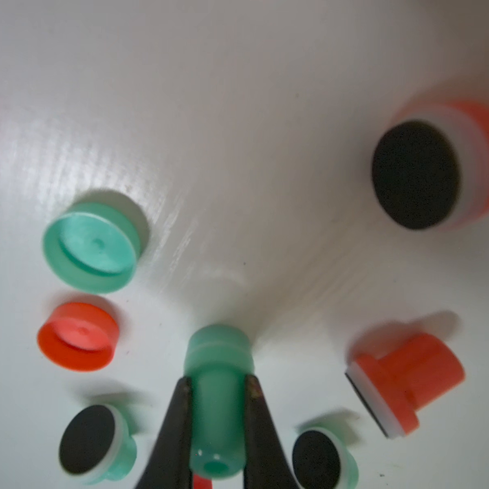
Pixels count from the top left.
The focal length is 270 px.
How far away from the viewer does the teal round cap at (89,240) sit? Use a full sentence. In this image, the depth of the teal round cap at (89,240) is roughly 7.6 centimetres.
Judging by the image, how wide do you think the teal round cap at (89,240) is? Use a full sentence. Measured across, the teal round cap at (89,240) comes to 2.5 centimetres.
